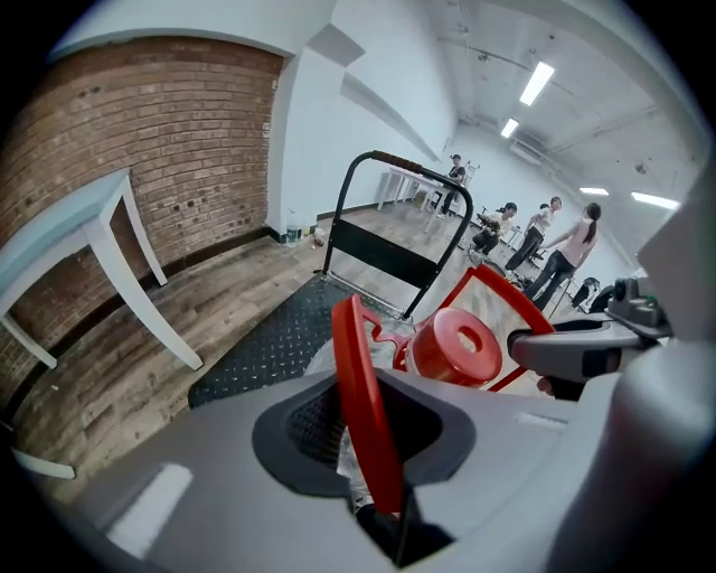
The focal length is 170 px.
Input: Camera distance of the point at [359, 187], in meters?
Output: It's roughly 2.07 m from the lens.
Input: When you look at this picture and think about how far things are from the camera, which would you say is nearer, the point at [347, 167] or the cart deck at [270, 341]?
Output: Should be the cart deck at [270, 341].
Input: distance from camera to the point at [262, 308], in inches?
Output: Approximately 34 in.
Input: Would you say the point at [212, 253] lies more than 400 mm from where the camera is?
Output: yep
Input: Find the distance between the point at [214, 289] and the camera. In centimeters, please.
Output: Roughly 85 cm from the viewpoint.
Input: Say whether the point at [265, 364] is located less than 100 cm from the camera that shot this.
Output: yep
